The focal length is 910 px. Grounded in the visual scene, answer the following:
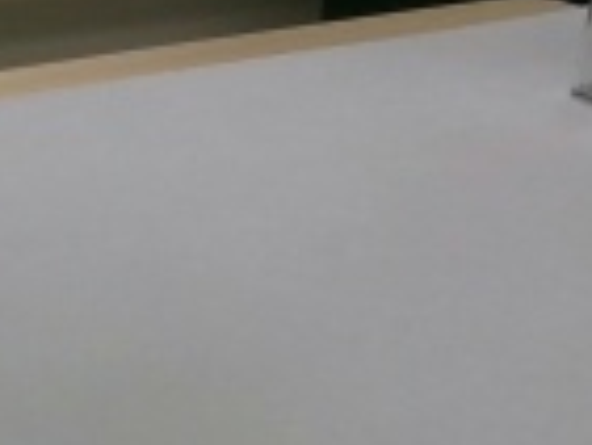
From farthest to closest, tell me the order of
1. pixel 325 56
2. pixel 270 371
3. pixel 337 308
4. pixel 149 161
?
pixel 325 56
pixel 149 161
pixel 337 308
pixel 270 371

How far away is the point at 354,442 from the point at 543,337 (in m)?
0.082

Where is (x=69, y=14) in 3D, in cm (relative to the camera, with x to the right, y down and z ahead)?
(-41.4, -37.5, 166.4)

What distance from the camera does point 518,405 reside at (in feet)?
0.830

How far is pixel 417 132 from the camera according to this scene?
1.411ft

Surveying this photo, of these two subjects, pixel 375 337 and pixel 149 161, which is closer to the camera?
pixel 375 337

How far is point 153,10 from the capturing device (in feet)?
5.840

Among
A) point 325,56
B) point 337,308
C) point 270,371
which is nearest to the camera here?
point 270,371

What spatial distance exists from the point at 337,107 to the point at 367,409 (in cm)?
23.1

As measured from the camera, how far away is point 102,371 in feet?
0.820

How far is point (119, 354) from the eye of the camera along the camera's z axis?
0.844 ft

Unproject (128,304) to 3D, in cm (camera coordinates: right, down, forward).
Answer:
(-5.3, 2.6, 28.1)

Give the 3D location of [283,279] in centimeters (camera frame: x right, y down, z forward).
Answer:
(-0.5, 1.9, 30.3)

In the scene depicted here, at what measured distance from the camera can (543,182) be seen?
39.0 centimetres

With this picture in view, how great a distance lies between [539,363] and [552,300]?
0.039 metres

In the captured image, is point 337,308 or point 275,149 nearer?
point 337,308

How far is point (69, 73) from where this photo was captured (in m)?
0.524

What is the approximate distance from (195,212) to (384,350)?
0.341ft

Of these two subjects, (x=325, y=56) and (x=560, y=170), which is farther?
(x=325, y=56)

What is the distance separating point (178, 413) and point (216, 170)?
15.6 centimetres

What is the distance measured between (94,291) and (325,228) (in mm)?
92

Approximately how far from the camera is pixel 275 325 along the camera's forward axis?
0.277 metres

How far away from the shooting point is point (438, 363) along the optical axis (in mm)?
267
